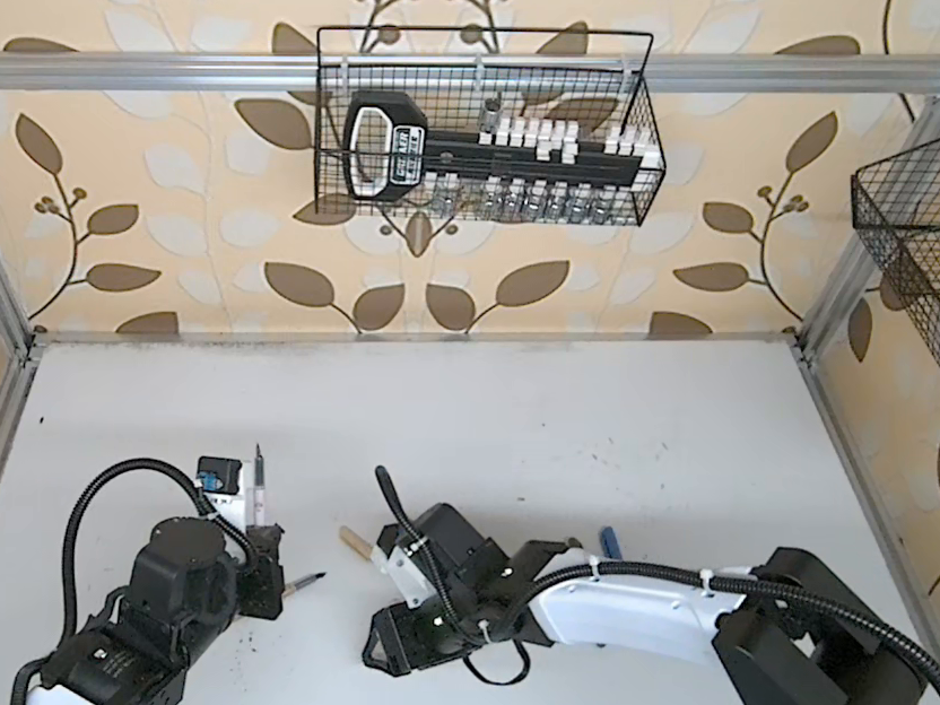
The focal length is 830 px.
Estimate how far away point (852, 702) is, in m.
0.492
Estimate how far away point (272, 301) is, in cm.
121.1
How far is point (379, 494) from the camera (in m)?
0.743
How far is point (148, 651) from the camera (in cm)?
61.6
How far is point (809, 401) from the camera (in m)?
1.152
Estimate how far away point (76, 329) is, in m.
1.262
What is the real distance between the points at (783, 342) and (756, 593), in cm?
82.0
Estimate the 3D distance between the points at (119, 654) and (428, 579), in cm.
27.6
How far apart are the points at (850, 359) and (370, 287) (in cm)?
69.1
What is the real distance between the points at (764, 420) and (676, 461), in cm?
15.2
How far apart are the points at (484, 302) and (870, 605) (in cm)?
77.4
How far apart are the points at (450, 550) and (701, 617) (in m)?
0.246
